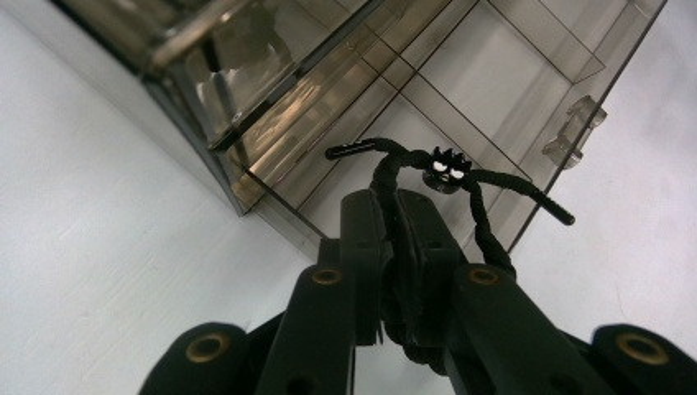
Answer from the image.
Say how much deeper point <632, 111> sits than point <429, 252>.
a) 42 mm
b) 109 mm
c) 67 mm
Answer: b)
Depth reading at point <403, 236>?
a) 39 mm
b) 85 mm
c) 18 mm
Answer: b)
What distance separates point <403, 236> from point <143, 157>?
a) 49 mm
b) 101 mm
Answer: b)
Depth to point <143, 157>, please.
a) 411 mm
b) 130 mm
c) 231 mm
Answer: b)
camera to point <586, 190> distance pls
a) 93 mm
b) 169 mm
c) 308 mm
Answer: b)
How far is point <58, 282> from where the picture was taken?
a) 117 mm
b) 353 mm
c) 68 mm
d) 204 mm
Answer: a)
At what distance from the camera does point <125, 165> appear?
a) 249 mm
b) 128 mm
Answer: b)
